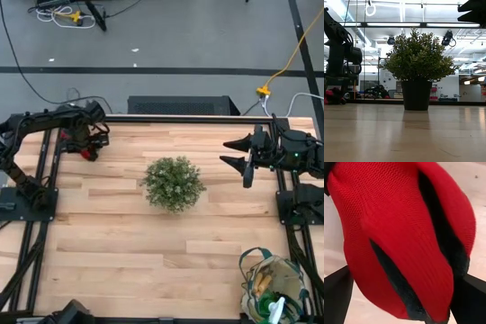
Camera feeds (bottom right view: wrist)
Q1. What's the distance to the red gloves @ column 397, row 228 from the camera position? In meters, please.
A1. 0.07 m.

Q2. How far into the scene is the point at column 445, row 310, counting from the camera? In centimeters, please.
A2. 8 cm.

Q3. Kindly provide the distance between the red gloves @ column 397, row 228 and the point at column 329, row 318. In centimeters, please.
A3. 5 cm.

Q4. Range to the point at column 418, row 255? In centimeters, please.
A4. 7 cm.

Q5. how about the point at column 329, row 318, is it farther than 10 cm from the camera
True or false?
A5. False.

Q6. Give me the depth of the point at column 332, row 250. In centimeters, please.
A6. 13 cm.

